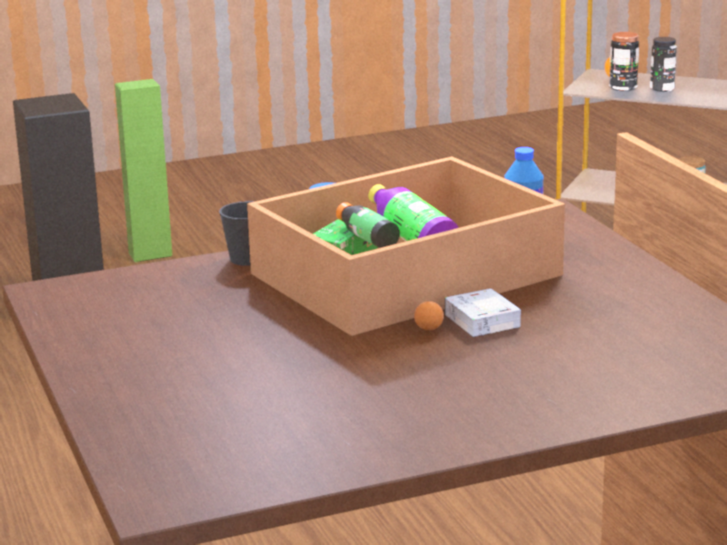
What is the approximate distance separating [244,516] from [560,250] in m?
0.84

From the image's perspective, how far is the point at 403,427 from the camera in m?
2.05

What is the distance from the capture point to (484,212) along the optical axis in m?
2.65

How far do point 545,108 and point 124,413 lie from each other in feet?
15.01

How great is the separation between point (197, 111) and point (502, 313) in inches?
147.40

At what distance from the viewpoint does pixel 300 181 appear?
18.676 ft

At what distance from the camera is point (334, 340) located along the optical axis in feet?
7.58

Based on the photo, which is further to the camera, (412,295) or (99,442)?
(412,295)

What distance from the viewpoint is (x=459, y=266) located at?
94.35 inches

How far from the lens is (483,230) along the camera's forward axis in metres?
2.40

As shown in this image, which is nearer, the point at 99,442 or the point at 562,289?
the point at 99,442

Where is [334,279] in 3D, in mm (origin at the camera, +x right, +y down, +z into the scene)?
(-42, 10, 2327)

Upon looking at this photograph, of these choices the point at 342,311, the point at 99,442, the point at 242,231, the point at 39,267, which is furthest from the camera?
the point at 39,267

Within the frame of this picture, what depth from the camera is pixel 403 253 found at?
7.641ft

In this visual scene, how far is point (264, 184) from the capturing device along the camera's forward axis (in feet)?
18.58

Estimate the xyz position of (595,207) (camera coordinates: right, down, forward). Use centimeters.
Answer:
(78.6, -22.0, 536.4)

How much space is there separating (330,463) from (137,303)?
605mm
